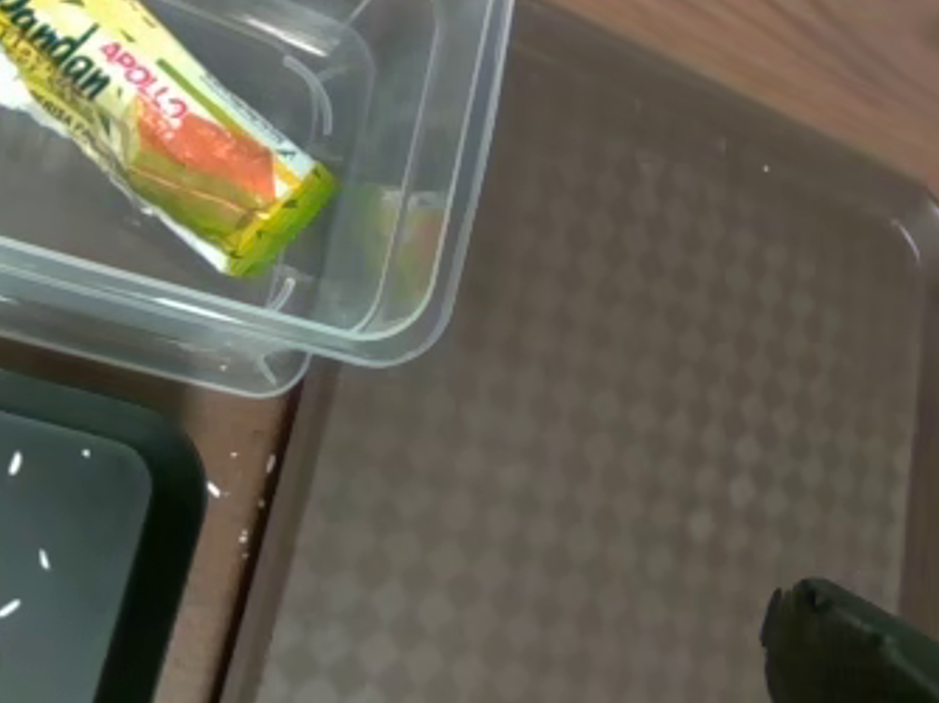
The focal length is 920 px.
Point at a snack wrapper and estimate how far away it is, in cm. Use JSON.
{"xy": [175, 139], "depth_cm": 29.5}
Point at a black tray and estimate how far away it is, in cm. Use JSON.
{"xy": [105, 504], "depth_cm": 28.8}
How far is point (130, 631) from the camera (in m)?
0.284
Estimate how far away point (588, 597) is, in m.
0.344
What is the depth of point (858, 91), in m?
0.440
